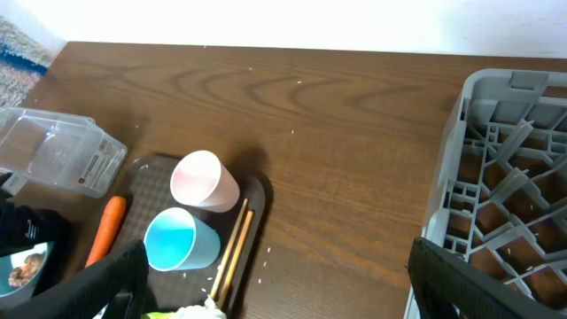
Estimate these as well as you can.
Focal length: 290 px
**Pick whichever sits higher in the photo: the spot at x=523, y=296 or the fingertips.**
The fingertips

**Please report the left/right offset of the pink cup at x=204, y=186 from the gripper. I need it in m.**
Left: 0.110 meters

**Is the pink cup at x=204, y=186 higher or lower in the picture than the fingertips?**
Higher

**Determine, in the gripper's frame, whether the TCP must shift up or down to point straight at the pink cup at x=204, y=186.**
Down

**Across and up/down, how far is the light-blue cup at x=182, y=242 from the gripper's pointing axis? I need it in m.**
Left: 0.141 meters, down: 0.205 meters

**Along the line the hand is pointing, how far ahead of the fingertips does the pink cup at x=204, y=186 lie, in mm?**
281 millimeters

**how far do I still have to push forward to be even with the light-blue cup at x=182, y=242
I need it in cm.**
24.6 centimeters

